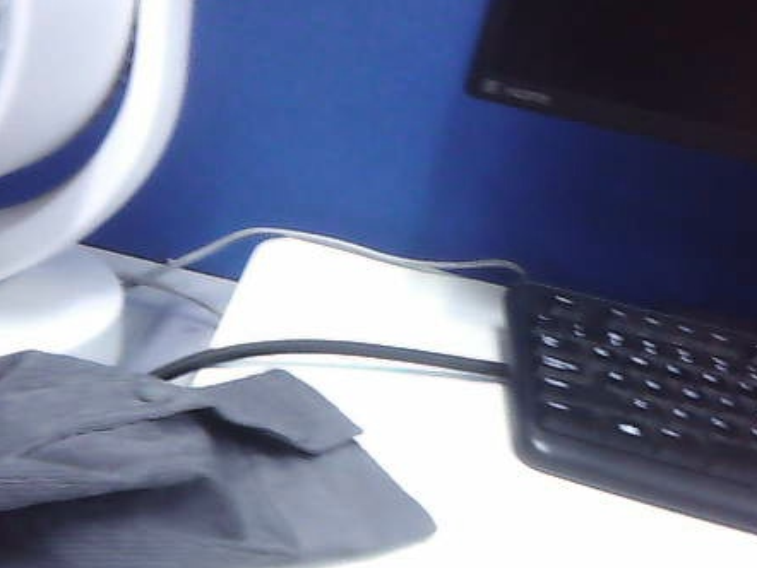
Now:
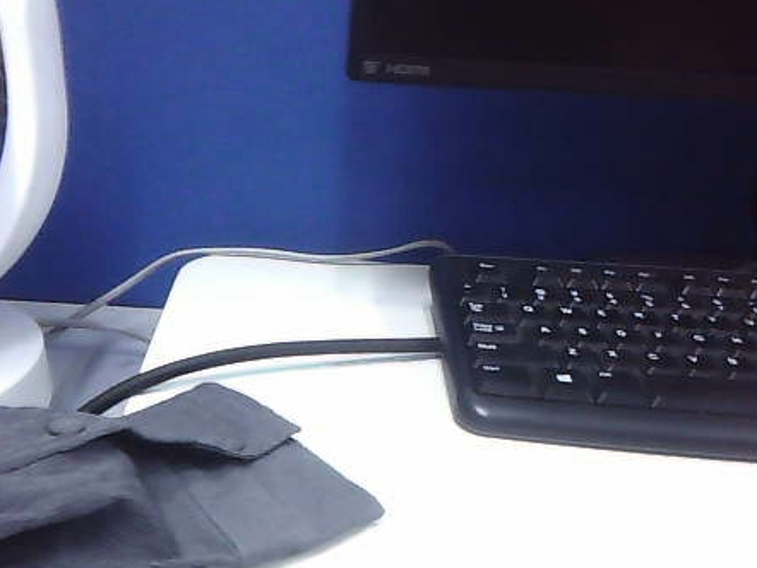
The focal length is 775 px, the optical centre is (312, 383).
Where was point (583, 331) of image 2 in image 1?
[651, 384]
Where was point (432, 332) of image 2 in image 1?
[500, 357]
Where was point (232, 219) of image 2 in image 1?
[313, 206]
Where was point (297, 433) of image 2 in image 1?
[358, 435]
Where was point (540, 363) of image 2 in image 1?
[605, 409]
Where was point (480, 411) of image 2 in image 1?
[539, 446]
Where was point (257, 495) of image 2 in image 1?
[318, 491]
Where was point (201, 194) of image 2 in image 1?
[288, 175]
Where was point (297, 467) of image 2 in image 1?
[357, 470]
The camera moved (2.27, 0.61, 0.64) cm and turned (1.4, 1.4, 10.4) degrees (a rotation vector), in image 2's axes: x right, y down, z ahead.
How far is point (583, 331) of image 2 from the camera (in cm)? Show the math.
In image 1: (651, 384)
Lens distortion: small
With the camera's turn undone = (651, 384) rotated by (-1.4, -1.4, -10.4) degrees = (625, 344)
Parallax in x = 625 - 583 = 42 px
Pixels from centre = 625 - 312 = 313 px
Depth = (focal length * move right - pixels from centre * move ahead) / parallax = (775 * 2.27 - 313 * 0.64) / 42 = (1759.25 - 200.32) / 42 = 1558.93 / 42 = 37.1 cm
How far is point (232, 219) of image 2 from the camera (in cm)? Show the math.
In image 1: (313, 206)
Lens distortion: small
With the camera's turn undone = (313, 206) rotated by (-1.4, -1.4, -10.4) degrees = (264, 230)
Parallax in x = 264 - 232 = 32 px
Pixels from centre = 264 - 312 = -48 px
Depth = (focal length * move right - pixels from centre * move ahead) / parallax = (775 * 2.27 - (-48) * 0.64) / 32 = (1759.25 - (-30.72)) / 32 = 1789.97 / 32 = 55.9 cm
